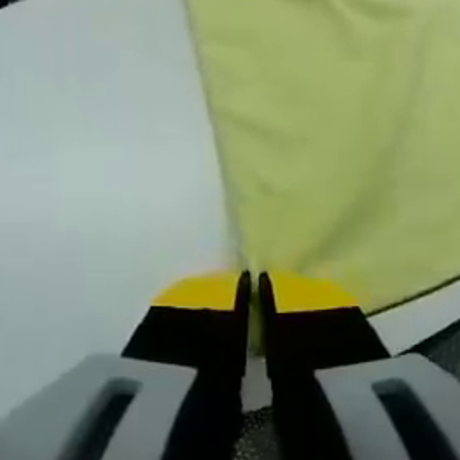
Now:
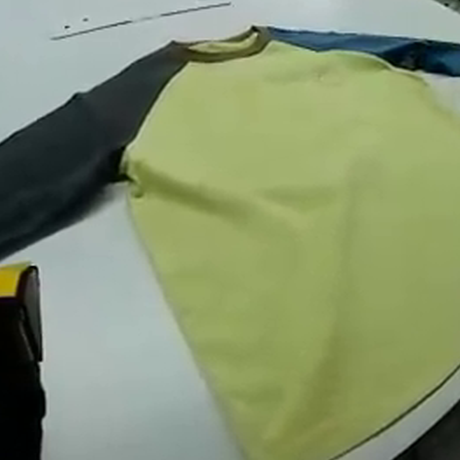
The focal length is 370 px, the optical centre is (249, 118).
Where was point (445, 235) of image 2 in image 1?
out of view
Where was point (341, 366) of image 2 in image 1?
[391, 192]
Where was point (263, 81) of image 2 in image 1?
out of view
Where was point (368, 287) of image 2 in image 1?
[431, 117]
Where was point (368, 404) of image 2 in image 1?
[411, 254]
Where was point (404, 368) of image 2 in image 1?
[457, 224]
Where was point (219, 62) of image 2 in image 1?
out of view
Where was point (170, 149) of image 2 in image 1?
out of view
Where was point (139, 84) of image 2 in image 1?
out of view
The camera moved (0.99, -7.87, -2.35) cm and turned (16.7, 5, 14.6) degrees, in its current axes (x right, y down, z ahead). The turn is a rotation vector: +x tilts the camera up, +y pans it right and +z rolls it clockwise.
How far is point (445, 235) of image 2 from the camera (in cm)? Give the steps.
In image 1: out of view, so can't triangulate
Depth ≈ 24.4 cm
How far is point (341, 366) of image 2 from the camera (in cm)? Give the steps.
In image 1: (391, 192)
Lens distortion: too large to triangulate
Depth ≈ 17.0 cm
